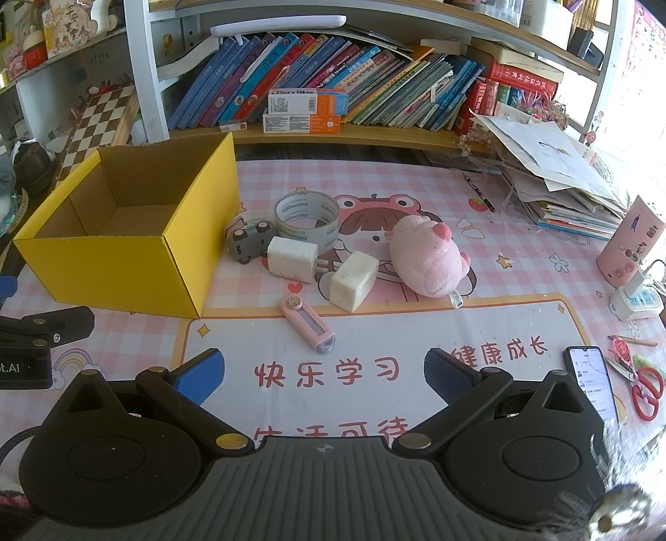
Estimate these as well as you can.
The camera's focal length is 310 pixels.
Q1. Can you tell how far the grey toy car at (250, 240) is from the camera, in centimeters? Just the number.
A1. 35.5

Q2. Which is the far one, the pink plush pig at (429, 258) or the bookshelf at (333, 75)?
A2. bookshelf

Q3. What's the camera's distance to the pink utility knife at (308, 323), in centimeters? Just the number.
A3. 30.3

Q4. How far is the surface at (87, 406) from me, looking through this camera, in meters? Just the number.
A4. 0.065

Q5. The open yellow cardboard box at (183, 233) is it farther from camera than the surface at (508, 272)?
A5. No.

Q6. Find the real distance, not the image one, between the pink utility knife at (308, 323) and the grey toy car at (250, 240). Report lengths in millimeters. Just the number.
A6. 124

